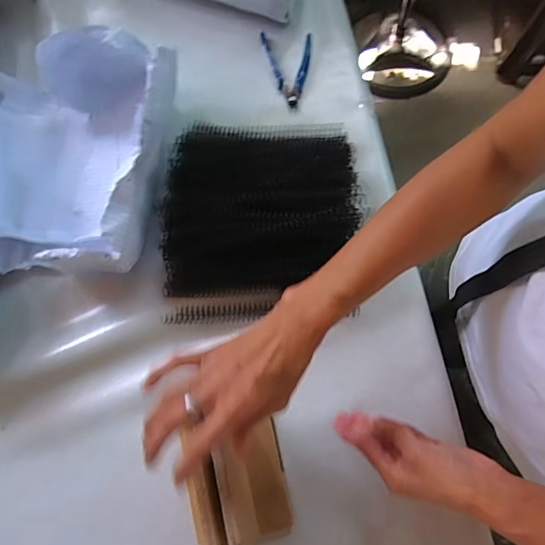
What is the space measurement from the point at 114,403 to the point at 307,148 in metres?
0.370

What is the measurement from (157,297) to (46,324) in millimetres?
140

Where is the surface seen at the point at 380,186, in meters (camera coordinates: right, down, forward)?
(0.133, -0.106, 0.541)

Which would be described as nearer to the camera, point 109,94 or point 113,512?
point 113,512

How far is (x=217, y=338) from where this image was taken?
19.70 inches

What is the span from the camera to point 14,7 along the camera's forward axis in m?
0.665

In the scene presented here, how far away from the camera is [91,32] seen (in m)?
0.533

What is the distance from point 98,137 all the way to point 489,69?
1591 mm

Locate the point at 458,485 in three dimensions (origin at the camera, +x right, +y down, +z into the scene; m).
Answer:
(0.148, 0.170, 0.346)

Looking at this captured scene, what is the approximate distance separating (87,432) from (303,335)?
303 mm

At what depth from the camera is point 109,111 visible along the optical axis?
602 millimetres

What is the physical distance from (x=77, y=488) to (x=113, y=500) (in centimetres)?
4.2

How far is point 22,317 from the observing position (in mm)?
525

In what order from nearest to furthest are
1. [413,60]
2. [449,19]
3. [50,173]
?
[50,173] → [413,60] → [449,19]

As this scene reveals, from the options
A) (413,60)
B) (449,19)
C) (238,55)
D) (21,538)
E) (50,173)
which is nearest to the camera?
(21,538)

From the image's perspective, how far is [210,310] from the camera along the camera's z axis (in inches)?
19.93

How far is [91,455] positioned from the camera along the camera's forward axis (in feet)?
1.576

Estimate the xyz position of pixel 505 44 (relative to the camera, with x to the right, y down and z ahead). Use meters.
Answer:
(0.840, -0.820, 1.593)

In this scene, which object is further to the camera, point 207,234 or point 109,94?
point 109,94

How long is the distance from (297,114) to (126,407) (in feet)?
1.403

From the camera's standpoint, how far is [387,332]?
503 mm

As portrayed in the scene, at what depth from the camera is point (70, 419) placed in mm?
492
